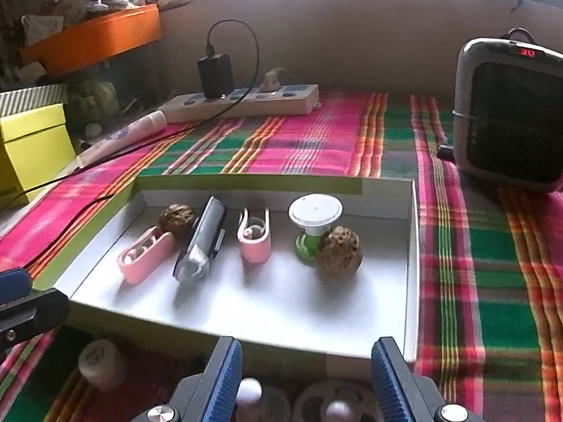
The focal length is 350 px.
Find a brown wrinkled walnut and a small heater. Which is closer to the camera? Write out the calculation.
Brown wrinkled walnut: at (339, 252), depth ≈ 20.7 cm
Small heater: at (517, 93), depth ≈ 22.9 cm
Compare the depths: 20.7 < 22.9
Answer: brown wrinkled walnut
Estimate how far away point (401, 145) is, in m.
0.368
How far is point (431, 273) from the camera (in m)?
0.220
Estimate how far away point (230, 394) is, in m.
0.096
